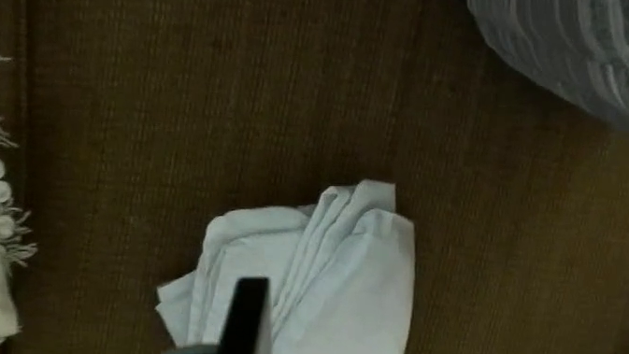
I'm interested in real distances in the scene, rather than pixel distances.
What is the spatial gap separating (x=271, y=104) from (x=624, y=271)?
30.8 centimetres

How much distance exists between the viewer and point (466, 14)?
1.567ft

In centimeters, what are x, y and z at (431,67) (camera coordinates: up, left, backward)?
(7.5, -8.0, -47.8)

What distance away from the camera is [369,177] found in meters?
0.484

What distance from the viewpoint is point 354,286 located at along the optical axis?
43.8 centimetres

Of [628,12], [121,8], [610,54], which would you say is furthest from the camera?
[121,8]

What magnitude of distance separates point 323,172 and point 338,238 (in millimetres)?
61

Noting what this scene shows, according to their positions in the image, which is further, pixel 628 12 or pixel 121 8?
pixel 121 8

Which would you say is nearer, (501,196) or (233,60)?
(233,60)

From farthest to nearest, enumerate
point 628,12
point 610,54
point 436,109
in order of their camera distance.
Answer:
1. point 436,109
2. point 610,54
3. point 628,12

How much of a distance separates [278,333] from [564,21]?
0.836ft

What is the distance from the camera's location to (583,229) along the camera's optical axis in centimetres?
52.1

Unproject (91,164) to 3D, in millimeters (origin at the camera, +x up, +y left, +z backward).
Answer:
(8, 149, -463)

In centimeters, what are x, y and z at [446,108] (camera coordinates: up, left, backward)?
(4.7, -9.2, -48.4)

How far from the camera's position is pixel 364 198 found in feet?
1.433

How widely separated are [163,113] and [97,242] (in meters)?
0.101

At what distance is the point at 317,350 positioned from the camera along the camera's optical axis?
0.449m

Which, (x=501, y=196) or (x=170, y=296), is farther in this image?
(x=501, y=196)

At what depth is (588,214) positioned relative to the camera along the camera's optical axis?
520 mm

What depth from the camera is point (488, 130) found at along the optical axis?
493mm

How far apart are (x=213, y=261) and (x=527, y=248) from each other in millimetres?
242

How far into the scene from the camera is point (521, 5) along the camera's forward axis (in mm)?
367

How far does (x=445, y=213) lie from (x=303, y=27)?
166mm
